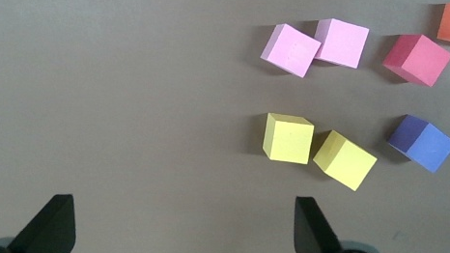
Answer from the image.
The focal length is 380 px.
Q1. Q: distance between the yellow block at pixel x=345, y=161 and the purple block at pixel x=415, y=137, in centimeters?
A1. Somewhere around 12.1 centimeters.

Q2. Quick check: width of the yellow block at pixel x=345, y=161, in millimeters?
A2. Approximately 79 millimeters.

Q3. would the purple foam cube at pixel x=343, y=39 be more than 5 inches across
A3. No

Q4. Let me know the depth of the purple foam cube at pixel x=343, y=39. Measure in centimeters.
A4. 56.4 centimeters, roughly.

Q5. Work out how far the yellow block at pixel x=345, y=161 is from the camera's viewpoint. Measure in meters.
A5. Around 0.584 meters.

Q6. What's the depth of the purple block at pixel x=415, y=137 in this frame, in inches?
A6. Looks like 23.2 inches.

